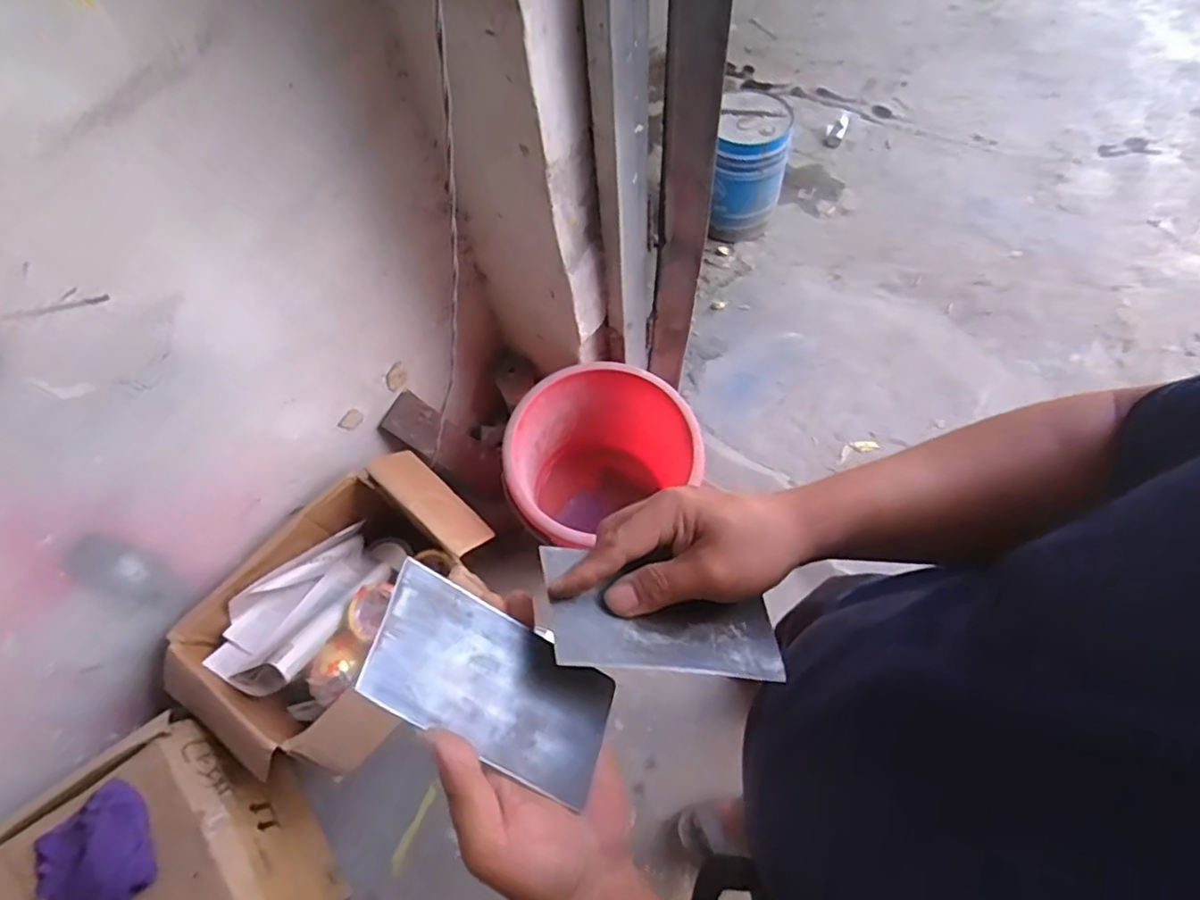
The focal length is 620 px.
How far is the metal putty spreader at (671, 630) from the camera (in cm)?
34.7
